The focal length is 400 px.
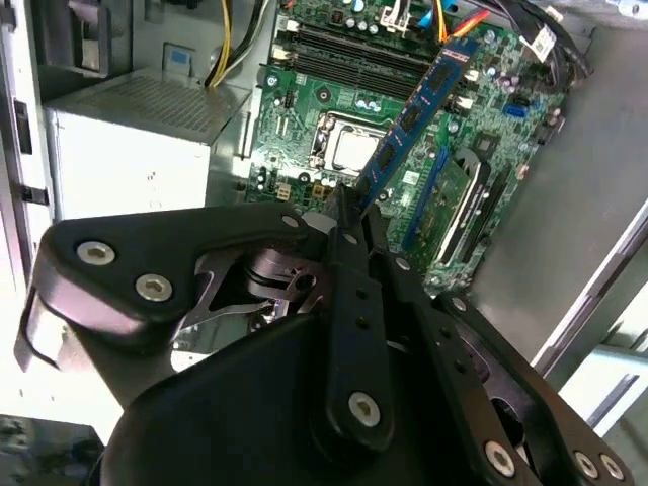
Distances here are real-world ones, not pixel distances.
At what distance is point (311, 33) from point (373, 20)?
47 millimetres

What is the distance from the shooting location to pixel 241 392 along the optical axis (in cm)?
6.6

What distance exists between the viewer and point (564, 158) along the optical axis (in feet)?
1.041

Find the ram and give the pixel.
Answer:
(421, 105)

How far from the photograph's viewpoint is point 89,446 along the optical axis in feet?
6.244

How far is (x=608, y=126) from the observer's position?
0.281 m

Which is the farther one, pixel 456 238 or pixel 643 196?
pixel 456 238

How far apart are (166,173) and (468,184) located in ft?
0.673

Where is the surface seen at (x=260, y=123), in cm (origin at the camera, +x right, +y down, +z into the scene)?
(-5.2, -9.9, 33.9)

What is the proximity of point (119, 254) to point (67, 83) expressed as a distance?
19.0 cm

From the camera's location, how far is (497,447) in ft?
0.224

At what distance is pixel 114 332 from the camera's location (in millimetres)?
68

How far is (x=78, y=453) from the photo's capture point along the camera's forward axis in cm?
193.4

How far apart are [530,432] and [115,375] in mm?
89

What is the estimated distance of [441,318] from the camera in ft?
0.333

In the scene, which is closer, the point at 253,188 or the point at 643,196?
the point at 643,196

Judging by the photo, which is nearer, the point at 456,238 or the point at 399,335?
the point at 399,335

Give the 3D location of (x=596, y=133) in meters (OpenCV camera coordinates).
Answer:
(0.200, -0.078, 0.290)
